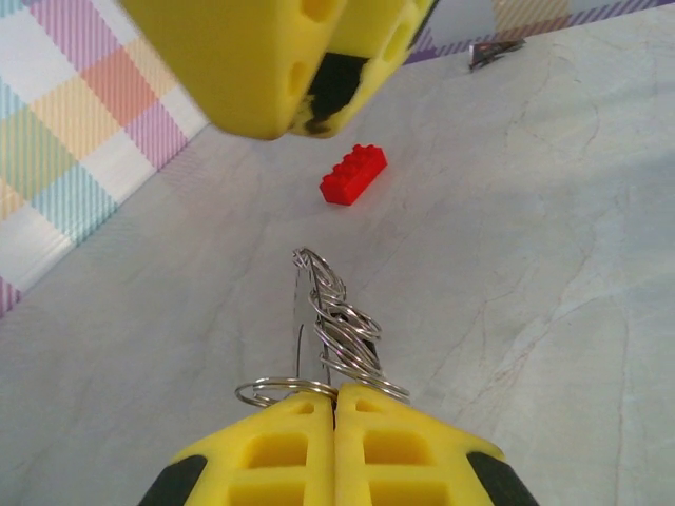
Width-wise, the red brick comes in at 3.5 cm.
